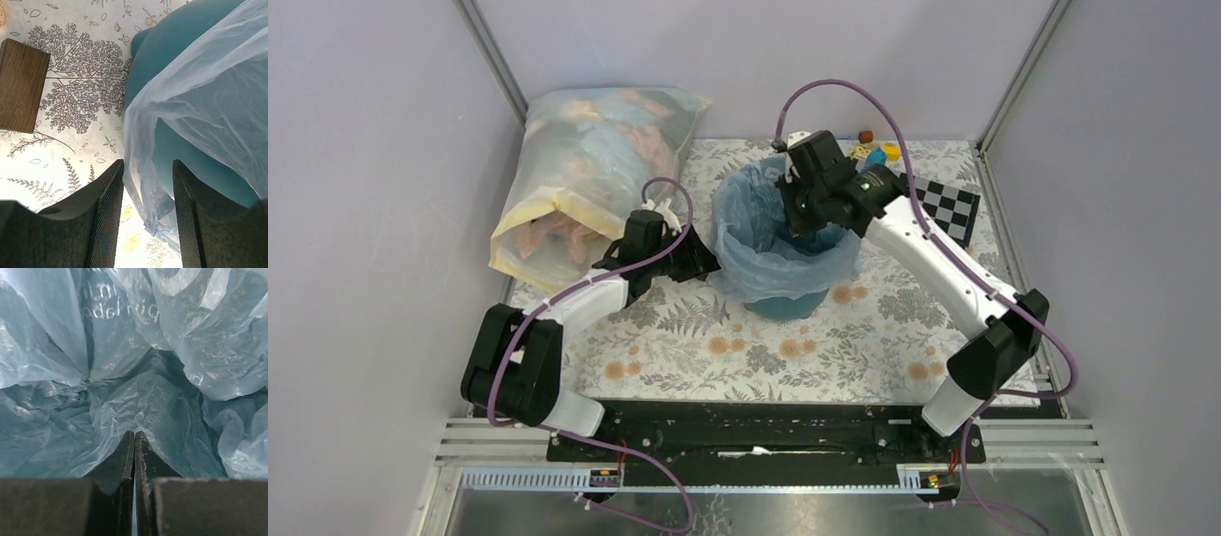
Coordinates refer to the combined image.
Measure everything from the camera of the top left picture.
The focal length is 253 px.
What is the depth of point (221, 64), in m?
0.119
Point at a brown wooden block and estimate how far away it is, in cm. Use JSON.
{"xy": [18, 85], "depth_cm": 17.0}
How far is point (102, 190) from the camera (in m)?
0.095
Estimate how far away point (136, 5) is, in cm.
24.4
